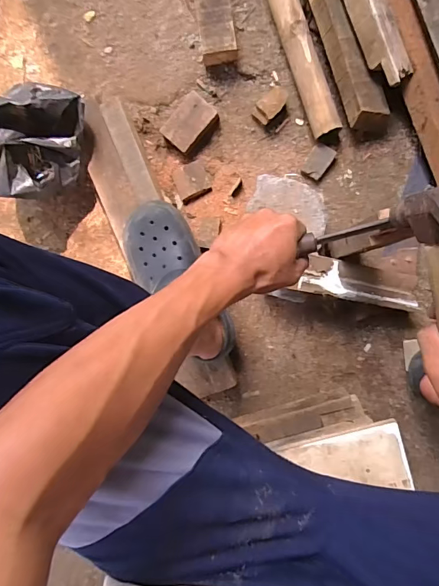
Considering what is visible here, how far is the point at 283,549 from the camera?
1.202ft

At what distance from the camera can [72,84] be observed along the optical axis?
2.532 ft

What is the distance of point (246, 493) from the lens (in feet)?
1.171

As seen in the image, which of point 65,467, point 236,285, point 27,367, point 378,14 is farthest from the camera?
point 378,14

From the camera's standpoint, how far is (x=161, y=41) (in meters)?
0.757

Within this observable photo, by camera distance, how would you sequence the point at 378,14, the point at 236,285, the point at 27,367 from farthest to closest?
the point at 378,14 → the point at 236,285 → the point at 27,367

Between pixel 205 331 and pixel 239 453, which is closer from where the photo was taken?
pixel 239 453

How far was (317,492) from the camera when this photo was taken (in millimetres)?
387

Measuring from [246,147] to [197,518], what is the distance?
2.063 feet

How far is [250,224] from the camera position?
16.10 inches

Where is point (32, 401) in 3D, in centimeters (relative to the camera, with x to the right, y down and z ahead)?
(-10.6, 6.2, 24.5)

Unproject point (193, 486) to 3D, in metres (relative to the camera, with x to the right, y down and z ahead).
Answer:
(-0.020, 0.155, 0.340)

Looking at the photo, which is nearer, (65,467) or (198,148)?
(65,467)

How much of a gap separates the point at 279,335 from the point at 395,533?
0.420 metres

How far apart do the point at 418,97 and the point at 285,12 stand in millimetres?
265

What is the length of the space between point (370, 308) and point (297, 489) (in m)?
0.422

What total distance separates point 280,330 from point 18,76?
0.684m

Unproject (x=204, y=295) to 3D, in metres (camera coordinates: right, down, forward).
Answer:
(-0.012, 0.002, 0.338)

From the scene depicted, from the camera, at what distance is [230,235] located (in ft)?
1.338

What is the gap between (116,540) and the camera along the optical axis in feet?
1.096

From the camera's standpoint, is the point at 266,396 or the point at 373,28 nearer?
the point at 373,28

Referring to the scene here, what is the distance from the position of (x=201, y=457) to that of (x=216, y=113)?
61.1 centimetres

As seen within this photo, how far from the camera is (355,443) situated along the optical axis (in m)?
0.517
